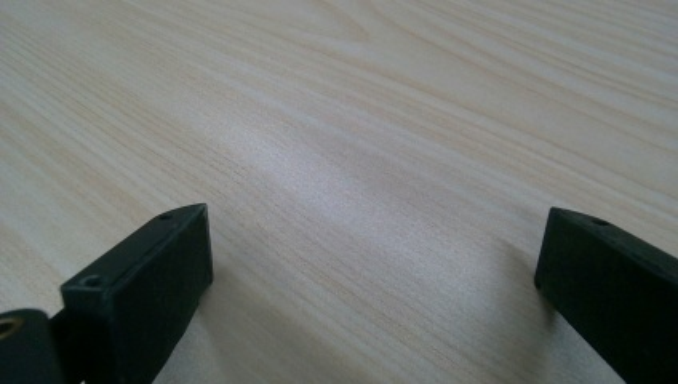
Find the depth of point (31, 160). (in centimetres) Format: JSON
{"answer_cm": 11.6}
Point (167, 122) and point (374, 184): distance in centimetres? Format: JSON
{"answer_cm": 7.7}
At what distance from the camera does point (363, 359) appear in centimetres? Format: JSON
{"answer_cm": 8.8}
